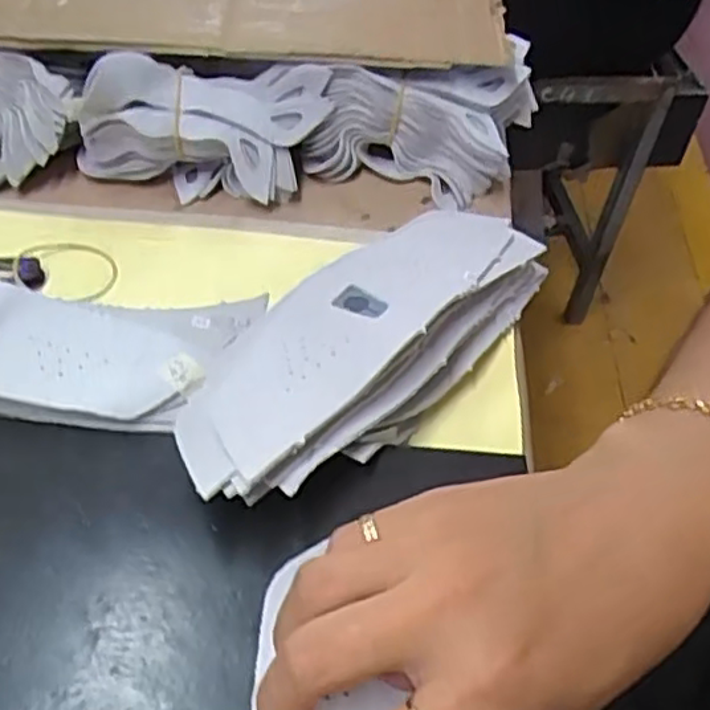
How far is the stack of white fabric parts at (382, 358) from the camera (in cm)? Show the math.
Edges: (200, 498), (511, 227)
Physical span ≈ 18.7 cm
Span in the image = √((511 − 200)² + (498 − 227)²) = 413 px
Focal length ≈ 790 px
Depth = focal length × physical span / span in the image = 790 × 18.7 / 413 = 35.8 cm
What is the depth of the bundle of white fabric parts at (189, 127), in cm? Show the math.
Edges: (81, 94), (331, 111)
Physical span ≈ 14.3 cm
Span in the image = √((331 − 81)² + (111 − 94)²) = 251 px
Depth = focal length × physical span / span in the image = 790 × 14.3 / 251 = 45.0 cm
